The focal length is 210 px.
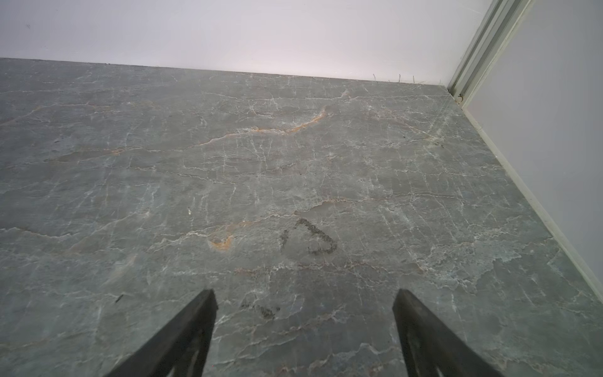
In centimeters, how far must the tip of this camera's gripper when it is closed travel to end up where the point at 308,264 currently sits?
8.2

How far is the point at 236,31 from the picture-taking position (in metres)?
0.363

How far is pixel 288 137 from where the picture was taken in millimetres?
274

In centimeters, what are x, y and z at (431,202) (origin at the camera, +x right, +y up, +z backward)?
(13.0, -2.0, -21.8)

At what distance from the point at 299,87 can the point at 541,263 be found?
1.135 feet

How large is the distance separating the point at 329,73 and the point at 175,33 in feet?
0.921

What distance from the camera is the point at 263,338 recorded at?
143 millimetres

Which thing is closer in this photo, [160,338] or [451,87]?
[160,338]

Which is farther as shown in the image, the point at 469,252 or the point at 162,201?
the point at 162,201

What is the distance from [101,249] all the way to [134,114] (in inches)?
7.61

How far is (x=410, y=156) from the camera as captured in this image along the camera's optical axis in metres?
0.260

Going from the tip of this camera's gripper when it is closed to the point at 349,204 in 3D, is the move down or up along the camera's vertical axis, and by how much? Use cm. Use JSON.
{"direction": "up", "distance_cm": 2.8}

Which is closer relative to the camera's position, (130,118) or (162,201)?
(162,201)

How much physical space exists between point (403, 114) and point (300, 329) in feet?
0.967

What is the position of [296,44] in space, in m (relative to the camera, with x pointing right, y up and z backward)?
(-0.014, 0.225, -0.372)

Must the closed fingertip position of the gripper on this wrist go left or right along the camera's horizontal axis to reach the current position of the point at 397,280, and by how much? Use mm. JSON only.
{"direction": "right", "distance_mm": 76}

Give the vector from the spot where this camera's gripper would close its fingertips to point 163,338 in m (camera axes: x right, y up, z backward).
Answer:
(-0.042, 0.005, 0.030)

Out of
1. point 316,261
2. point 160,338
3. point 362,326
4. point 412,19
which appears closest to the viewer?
point 160,338

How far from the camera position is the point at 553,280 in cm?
17.4

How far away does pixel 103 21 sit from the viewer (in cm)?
36.2

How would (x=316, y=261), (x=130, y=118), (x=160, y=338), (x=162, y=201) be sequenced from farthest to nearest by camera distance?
(x=130, y=118)
(x=162, y=201)
(x=316, y=261)
(x=160, y=338)

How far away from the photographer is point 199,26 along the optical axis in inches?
14.19

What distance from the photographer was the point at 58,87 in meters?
0.328

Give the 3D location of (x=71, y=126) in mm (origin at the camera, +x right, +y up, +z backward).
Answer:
(-300, 65, -271)

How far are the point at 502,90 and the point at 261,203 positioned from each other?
1.276ft

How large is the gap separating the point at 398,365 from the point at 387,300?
36 mm

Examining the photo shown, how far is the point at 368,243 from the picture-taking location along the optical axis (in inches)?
7.41
